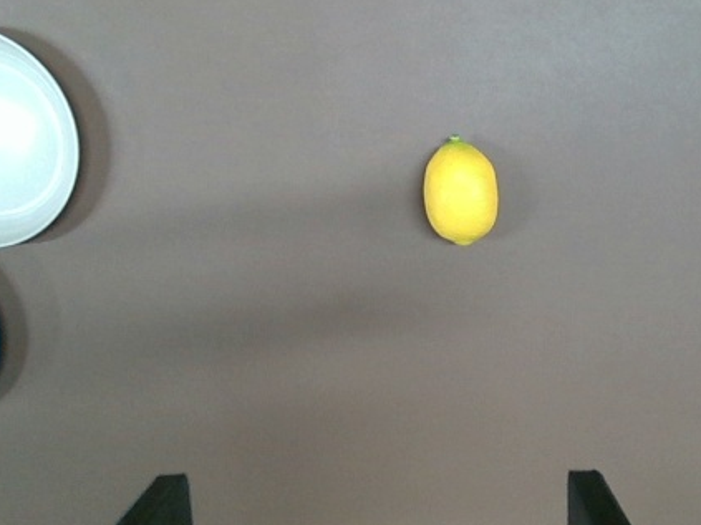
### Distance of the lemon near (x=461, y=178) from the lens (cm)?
About 51.6cm

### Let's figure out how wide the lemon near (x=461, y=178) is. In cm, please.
About 5.8cm

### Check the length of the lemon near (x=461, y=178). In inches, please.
About 3.4in

